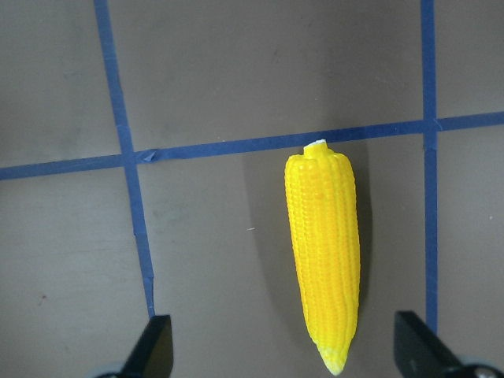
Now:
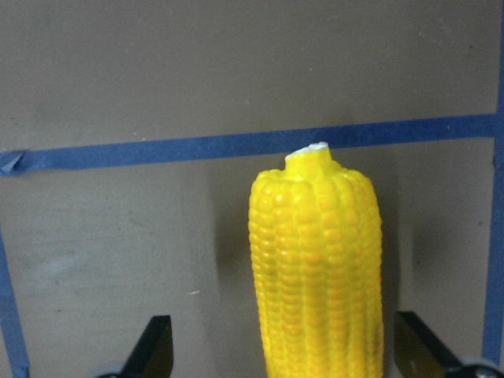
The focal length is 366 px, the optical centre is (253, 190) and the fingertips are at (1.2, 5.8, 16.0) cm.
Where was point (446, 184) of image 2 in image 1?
[396, 161]
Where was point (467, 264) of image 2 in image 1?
[412, 208]
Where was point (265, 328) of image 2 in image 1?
[295, 238]
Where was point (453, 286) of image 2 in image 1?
[404, 221]
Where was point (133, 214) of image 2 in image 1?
[216, 184]
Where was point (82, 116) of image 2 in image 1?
[189, 129]
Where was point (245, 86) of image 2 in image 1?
[279, 109]
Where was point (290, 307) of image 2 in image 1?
[308, 222]
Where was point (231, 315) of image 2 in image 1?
[273, 242]
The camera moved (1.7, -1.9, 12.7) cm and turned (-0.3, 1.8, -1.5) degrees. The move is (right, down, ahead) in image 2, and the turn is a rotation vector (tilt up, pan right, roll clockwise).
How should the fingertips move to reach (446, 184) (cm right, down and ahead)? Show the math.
Match in image 1: (396, 161)
Lens distortion: small
Corrected for the turn = (396, 161) rotated by (0.3, -1.8, 1.5) degrees = (384, 163)
Parallax in x = 384 - 446 = -62 px
Pixels from centre = 384 - 253 = 131 px
Depth = (focal length × move right - pixels from centre × move ahead) / parallax = (366 × 1.7 - 131 × 12.7) / (-62) = (622.2 - 1663.7) / (-62) = -1041.5 / (-62) = 16.8 cm
Right of the camera = (x - centre x) × depth / focal length = (446 - 253) × 16.8 / 366 = 8.9 cm
Down from the camera = (y - centre y) × depth / focal length = (184 - 190) × 16.8 / 366 = -0.3 cm
Offset = (right, down, depth) - fingertips = (8.9, -0.3, 16.8) - (1.2, 5.8, 16.0) = (7.7, -6.1, 0.8) cm
Between the fingers? no
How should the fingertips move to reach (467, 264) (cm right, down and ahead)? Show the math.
Match in image 1: (412, 208)
Lens distortion: small
Corrected for the turn = (412, 208) rotated by (0.3, -1.8, 1.5) degrees = (398, 210)
Parallax in x = 398 - 467 = -69 px
Pixels from centre = 398 - 253 = 145 px
Depth = (focal length × move right - pixels from centre × move ahead) / parallax = (366 × 1.7 - 145 × 12.7) / (-69) = (622.2 - 1841.5) / (-69) = -1219.3 / (-69) = 17.7 cm
Right of the camera = (x - centre x) × depth / focal length = (467 - 253) × 17.7 / 366 = 10.3 cm
Down from the camera = (y - centre y) × depth / focal length = (264 - 190) × 17.7 / 366 = 3.6 cm
Offset = (right, down, depth) - fingertips = (10.3, 3.6, 17.7) - (1.2, 5.8, 16.0) = (9.1, -2.2, 1.7) cm
Between the fingers? no
